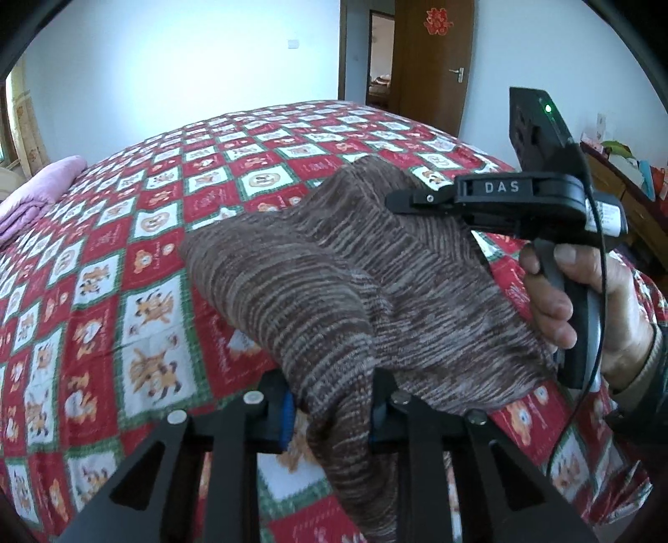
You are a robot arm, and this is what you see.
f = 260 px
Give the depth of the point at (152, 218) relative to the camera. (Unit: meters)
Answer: It's 0.32 meters away.
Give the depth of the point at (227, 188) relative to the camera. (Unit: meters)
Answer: It's 0.37 meters away.
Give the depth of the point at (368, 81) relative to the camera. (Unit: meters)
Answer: It's 3.17 meters away.
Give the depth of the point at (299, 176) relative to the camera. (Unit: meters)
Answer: It's 0.38 meters away.
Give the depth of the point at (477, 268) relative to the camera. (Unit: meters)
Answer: It's 0.18 meters away.
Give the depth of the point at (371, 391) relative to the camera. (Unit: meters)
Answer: It's 0.09 meters away.
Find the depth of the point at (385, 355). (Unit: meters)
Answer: Estimated at 0.14 meters.
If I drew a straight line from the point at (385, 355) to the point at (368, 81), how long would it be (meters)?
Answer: Best guess: 4.57 meters.
